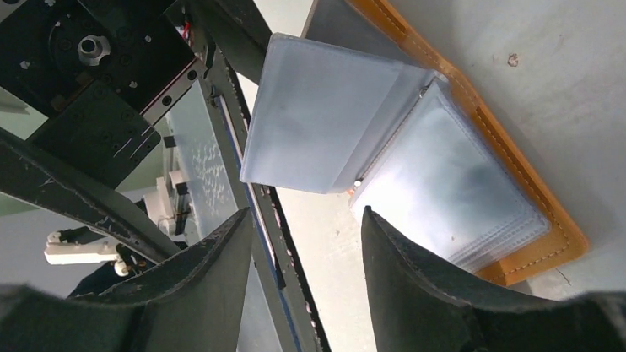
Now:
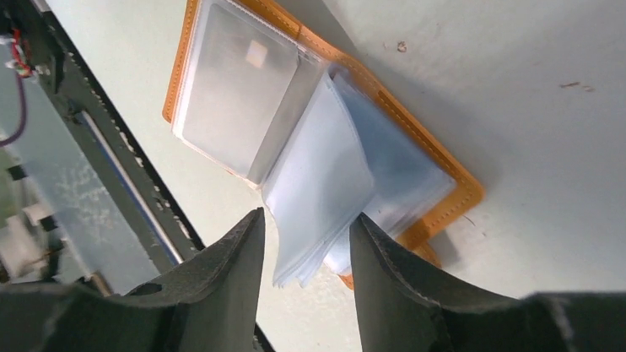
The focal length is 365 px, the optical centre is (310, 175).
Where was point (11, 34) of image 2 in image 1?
[183, 26]
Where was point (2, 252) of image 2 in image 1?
[147, 206]
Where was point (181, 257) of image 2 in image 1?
[271, 242]
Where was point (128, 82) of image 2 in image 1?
hidden
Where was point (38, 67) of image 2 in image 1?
[196, 54]
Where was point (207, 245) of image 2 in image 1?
[293, 237]
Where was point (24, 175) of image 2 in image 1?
[174, 144]
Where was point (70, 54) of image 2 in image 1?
[218, 47]
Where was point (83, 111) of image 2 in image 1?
[220, 96]
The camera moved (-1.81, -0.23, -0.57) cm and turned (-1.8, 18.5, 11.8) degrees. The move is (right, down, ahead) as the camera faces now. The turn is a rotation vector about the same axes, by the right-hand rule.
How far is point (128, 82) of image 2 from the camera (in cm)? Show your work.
In image 1: hidden, so can't triangulate
Estimated depth: about 29.5 cm
